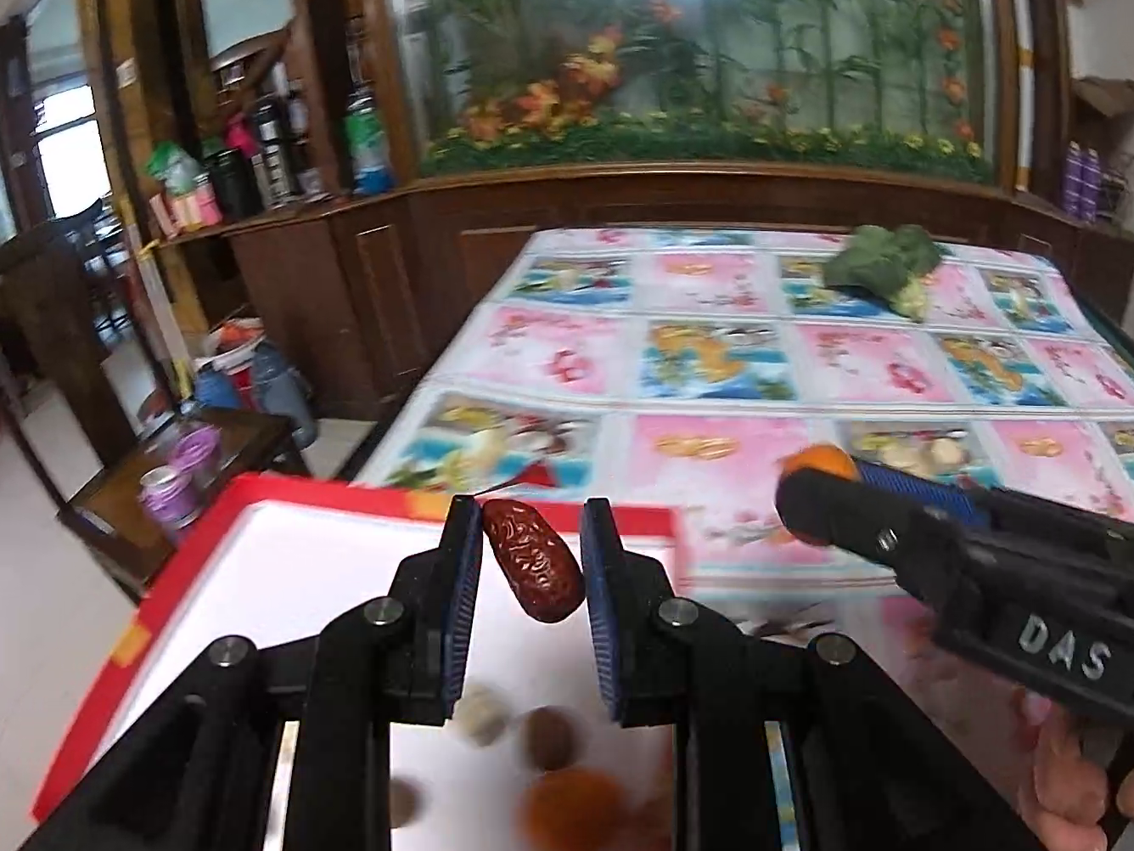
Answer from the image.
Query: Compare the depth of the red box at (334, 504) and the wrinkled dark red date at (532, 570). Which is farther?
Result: red box
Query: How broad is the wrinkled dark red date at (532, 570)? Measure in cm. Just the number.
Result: 1.5
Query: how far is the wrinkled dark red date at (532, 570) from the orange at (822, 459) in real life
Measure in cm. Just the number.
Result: 9.3
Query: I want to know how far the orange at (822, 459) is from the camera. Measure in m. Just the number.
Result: 0.138
